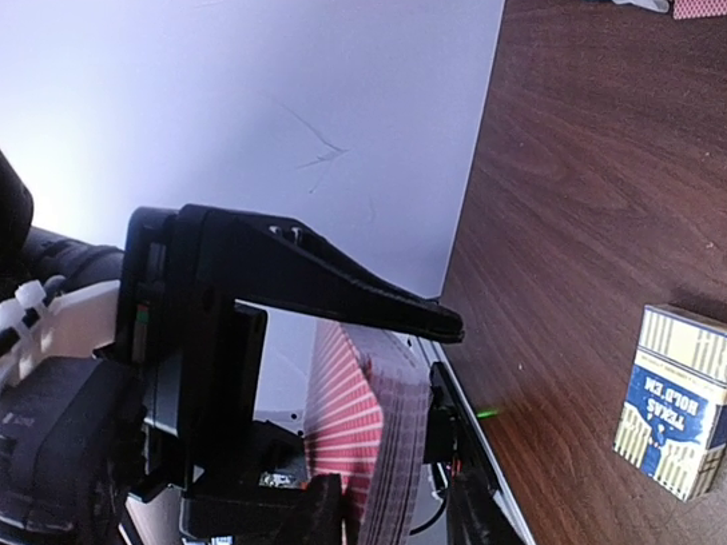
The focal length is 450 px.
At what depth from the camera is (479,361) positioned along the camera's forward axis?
460mm

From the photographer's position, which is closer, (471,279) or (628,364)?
(628,364)

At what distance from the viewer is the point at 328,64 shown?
0.472 meters

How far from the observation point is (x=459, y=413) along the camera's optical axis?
0.479 metres

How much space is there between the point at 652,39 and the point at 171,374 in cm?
31.1

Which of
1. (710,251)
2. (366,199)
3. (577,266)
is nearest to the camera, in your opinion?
(710,251)

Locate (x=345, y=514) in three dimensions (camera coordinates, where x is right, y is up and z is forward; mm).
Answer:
(-5, -57, 97)

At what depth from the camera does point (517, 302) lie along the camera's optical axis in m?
0.392

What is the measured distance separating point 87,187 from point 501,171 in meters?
0.496

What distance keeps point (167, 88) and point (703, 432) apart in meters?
0.568

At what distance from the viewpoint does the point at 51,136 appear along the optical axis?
460mm

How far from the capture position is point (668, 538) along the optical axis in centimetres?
19.0

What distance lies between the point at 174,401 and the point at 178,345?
0.018 metres

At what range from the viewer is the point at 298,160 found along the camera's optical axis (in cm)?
52.6

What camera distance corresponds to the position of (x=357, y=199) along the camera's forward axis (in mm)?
559

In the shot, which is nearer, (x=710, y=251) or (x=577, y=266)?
(x=710, y=251)

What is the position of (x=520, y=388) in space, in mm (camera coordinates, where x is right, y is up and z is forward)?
(138, -103, 376)
